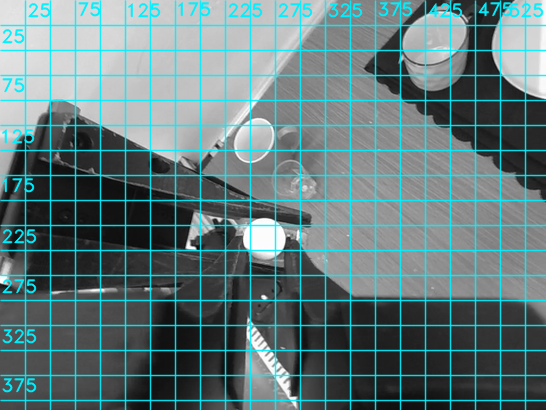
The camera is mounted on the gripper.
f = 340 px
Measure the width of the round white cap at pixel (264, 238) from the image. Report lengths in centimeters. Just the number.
1.6
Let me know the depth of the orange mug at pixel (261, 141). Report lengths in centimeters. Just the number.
61.4
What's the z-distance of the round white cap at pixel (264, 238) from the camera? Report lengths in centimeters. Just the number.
12.7
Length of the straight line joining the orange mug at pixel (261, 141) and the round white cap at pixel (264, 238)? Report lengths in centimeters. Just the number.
50.4
